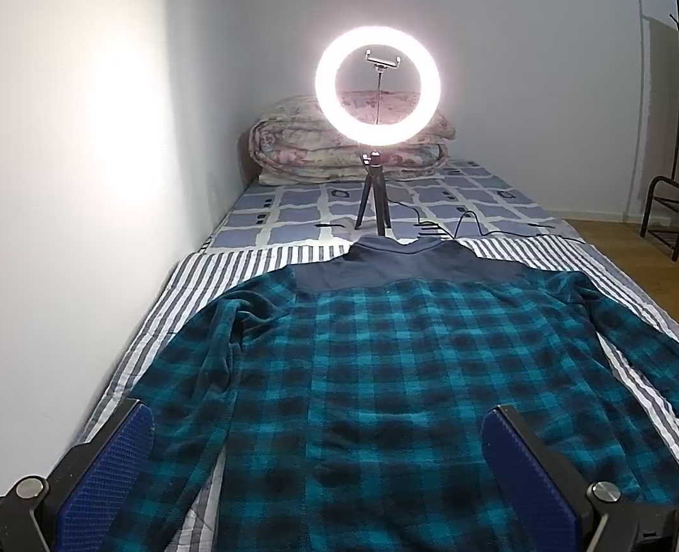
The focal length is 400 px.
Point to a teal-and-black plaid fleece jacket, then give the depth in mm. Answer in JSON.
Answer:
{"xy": [375, 389], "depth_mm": 471}

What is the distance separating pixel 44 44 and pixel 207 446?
56.6cm

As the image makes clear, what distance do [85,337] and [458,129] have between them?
1968 mm

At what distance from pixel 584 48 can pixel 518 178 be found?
95.6cm

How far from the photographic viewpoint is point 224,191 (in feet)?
3.94

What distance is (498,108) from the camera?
1879 millimetres

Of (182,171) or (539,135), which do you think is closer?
(182,171)

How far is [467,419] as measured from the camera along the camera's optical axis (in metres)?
0.41

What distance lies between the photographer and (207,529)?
0.30 meters

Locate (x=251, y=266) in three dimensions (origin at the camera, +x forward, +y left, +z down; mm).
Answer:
(791, 180, -21)

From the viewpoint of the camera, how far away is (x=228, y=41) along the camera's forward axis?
127.7 centimetres

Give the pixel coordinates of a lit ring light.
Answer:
(377, 82)

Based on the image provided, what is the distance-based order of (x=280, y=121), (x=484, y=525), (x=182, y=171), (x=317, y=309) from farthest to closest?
(x=280, y=121)
(x=182, y=171)
(x=317, y=309)
(x=484, y=525)

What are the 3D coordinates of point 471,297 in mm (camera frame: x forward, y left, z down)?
(661, -232, 35)

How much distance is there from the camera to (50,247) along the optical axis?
0.40 meters

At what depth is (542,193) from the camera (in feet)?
6.97

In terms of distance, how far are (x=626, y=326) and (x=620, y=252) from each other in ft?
5.29

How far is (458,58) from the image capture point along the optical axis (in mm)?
1744

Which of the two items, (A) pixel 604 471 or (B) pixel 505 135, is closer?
(A) pixel 604 471
